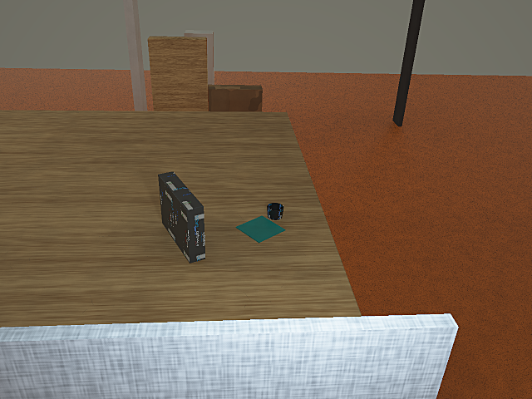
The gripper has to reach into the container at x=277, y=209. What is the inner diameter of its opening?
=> 1.4 inches
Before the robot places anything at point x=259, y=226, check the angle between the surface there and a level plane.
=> 0°
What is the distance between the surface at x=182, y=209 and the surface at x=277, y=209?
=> 11.3 inches
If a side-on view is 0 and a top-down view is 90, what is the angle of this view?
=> 29°
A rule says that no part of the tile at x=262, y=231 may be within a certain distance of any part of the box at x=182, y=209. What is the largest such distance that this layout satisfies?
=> 4.2 inches
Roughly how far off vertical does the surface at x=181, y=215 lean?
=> 0°
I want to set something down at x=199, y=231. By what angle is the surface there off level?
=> 90°
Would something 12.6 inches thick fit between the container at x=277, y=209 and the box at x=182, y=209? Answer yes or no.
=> No
